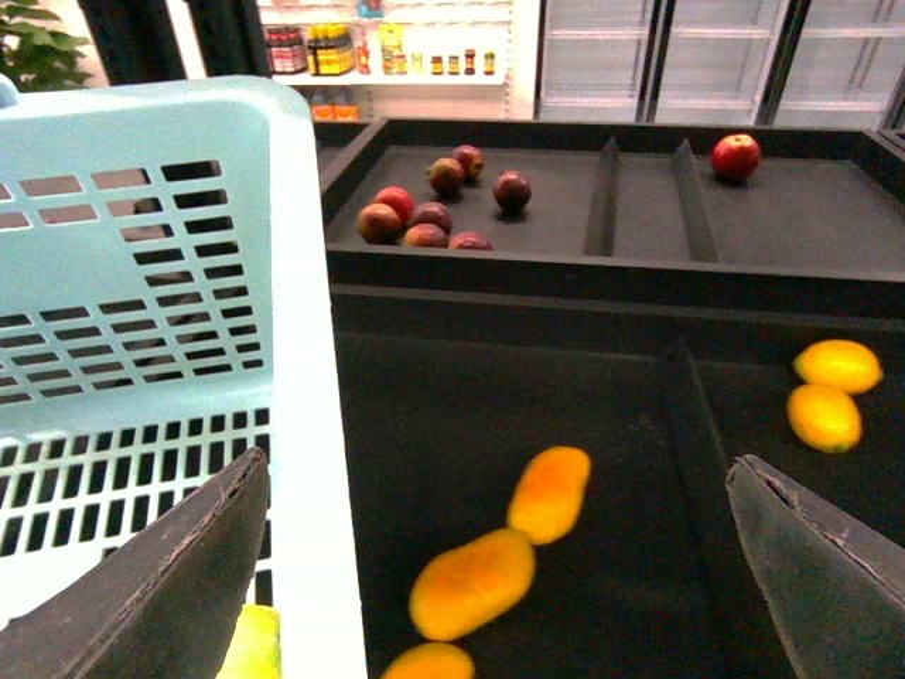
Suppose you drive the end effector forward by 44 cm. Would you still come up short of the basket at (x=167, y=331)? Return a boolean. False
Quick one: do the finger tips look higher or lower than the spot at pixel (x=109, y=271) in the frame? Lower
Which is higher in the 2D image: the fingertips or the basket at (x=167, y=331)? The basket at (x=167, y=331)
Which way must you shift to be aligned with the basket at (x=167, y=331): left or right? Left
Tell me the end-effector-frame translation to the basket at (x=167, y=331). Left 17.0 cm, down 8.2 cm, forward 20.3 cm
